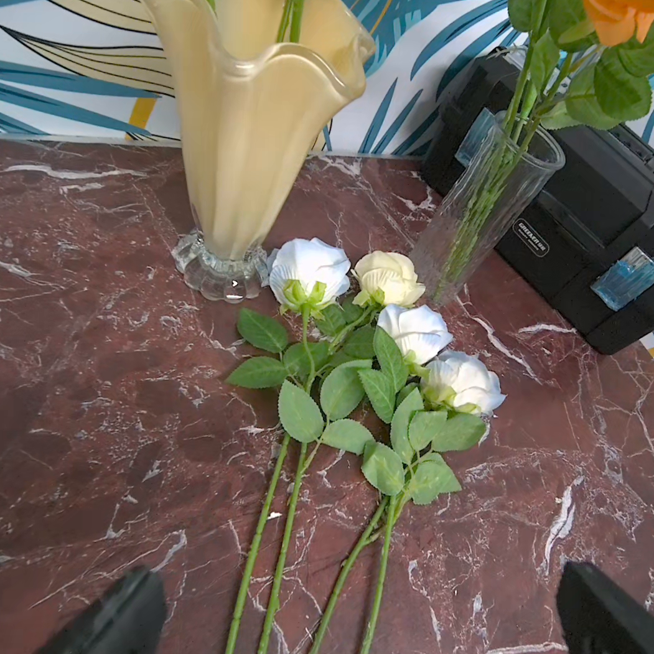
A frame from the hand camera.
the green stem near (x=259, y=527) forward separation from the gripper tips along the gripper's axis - 15.6 cm
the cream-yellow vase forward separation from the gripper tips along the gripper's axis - 21.2 cm
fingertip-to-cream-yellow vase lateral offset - left by 5.8 cm
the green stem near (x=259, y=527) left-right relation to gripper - left
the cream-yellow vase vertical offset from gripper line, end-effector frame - up by 10.0 cm
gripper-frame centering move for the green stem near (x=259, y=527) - left by 7.5 cm; down by 16.6 cm
